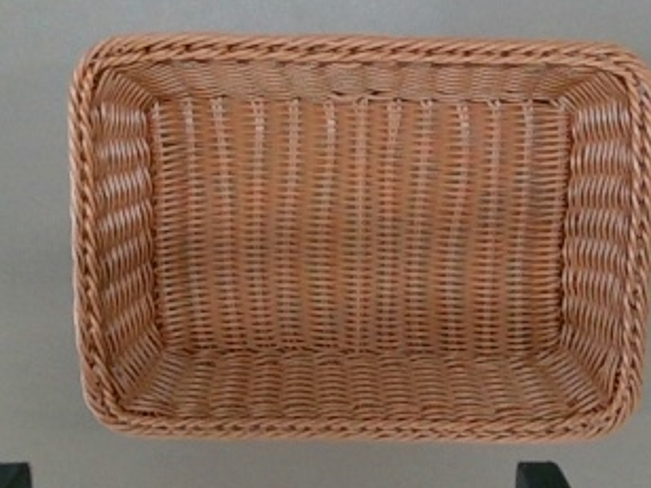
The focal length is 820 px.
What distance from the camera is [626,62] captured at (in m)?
0.47

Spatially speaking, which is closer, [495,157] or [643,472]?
[495,157]

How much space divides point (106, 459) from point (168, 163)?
21.4 centimetres

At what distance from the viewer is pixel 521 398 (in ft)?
1.75

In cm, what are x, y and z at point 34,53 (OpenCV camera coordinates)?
(-18.8, -12.4, 52.2)

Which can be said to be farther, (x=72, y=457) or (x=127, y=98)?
(x=72, y=457)

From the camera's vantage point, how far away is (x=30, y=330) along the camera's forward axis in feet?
1.85

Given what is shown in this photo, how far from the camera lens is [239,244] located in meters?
0.55

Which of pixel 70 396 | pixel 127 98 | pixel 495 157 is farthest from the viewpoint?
pixel 70 396

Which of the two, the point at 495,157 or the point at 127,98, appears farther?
the point at 495,157

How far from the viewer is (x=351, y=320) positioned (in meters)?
0.56

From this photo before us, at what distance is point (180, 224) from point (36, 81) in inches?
5.20

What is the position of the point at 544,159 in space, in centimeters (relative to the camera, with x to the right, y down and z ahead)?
(14.4, -5.6, 53.7)

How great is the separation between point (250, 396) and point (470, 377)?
14.4cm

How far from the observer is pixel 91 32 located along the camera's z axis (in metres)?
0.52

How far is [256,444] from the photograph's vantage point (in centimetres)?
58.2

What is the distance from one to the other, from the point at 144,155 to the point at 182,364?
0.14 meters

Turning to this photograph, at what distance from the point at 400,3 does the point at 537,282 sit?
207mm

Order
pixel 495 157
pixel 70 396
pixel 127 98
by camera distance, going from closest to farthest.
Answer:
pixel 127 98 → pixel 495 157 → pixel 70 396

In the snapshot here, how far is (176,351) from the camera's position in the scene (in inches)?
22.13

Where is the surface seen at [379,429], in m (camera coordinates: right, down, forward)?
(0.033, 0.112, 0.509)

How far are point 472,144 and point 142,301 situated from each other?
238mm

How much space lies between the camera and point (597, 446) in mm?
584
